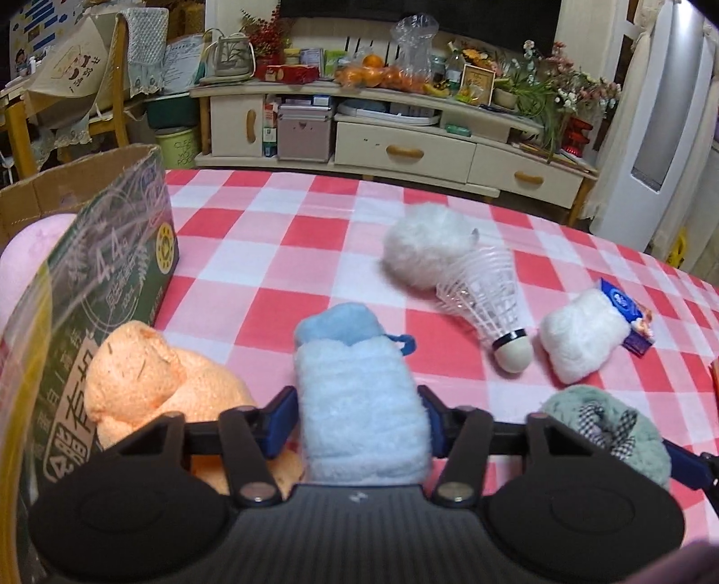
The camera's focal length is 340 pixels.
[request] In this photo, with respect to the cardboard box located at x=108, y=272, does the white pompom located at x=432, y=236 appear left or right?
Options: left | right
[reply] right
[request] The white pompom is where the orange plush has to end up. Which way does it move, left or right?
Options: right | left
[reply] right
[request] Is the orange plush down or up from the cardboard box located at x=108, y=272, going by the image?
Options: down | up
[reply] down
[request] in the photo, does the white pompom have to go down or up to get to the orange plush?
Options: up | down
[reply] down
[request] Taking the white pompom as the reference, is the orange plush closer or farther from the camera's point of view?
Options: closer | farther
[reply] closer
